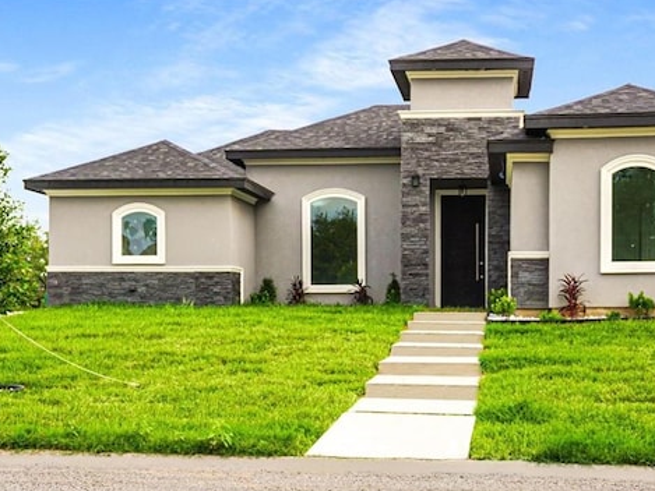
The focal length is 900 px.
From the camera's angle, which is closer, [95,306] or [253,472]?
[253,472]

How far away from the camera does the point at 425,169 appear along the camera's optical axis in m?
17.7

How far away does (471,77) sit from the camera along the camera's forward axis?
58.1 feet

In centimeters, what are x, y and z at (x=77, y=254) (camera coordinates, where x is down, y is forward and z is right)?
(18, 1830, -501)

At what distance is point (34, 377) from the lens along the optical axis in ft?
35.5

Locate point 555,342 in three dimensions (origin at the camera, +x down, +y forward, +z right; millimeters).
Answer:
(1341, 12402, 3146)

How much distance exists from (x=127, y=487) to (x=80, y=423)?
6.75 ft

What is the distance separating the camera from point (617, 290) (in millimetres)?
14454

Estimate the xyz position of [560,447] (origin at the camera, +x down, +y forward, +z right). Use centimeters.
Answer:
(160, 709, 184)

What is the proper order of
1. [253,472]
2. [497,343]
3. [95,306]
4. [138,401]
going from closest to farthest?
[253,472], [138,401], [497,343], [95,306]

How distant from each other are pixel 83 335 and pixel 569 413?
25.7 ft

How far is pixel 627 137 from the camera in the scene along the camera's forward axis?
1449 cm

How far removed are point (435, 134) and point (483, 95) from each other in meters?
1.25

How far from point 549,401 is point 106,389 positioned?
15.5 feet

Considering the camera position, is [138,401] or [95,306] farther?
[95,306]

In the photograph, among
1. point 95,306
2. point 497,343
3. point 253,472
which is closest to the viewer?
point 253,472

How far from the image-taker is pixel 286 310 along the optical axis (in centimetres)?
1624

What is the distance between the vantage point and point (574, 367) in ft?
34.9

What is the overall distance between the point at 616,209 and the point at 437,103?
15.5ft

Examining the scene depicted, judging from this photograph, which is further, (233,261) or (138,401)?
(233,261)

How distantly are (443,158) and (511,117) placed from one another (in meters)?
1.54

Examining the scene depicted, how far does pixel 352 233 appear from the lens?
753 inches

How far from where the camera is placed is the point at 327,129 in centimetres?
2032
